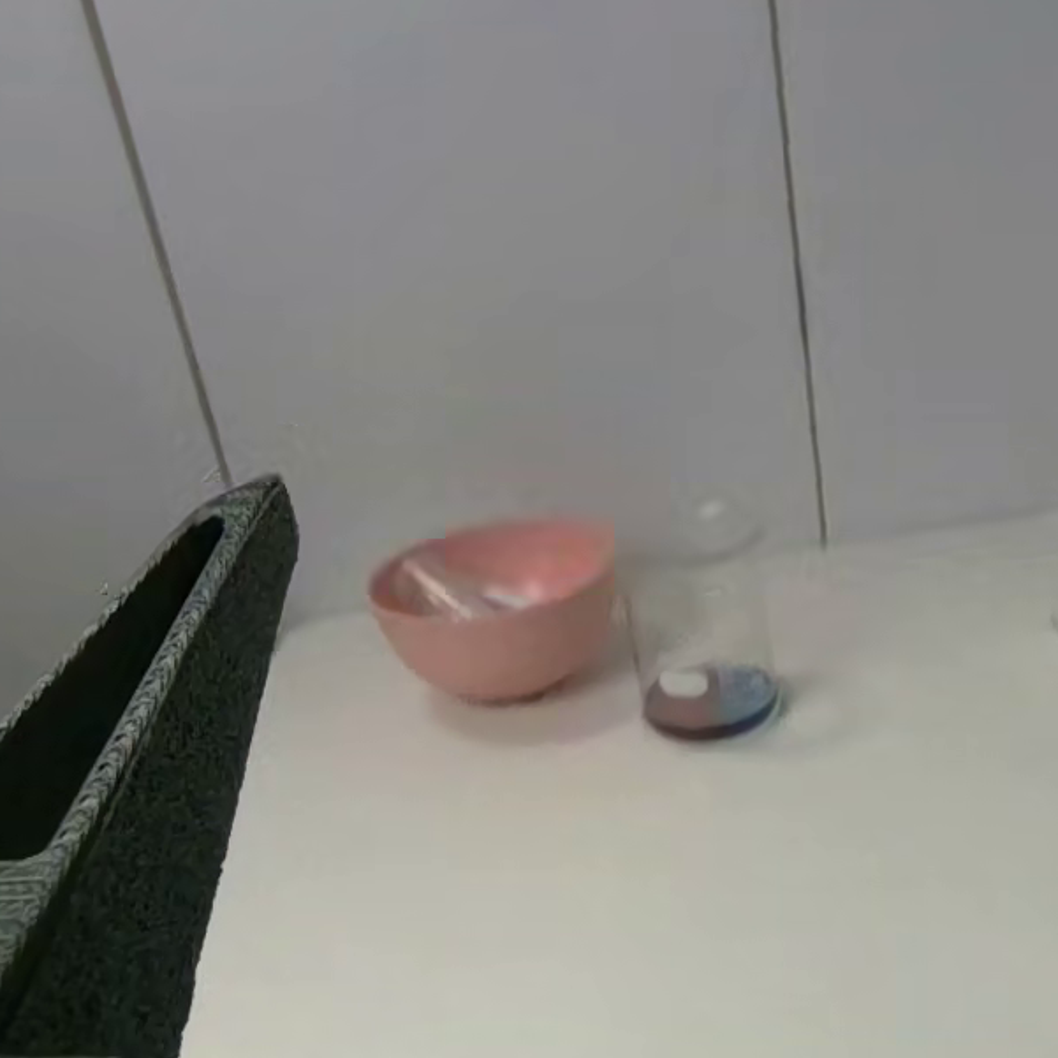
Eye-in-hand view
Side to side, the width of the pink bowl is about 13.3 cm.
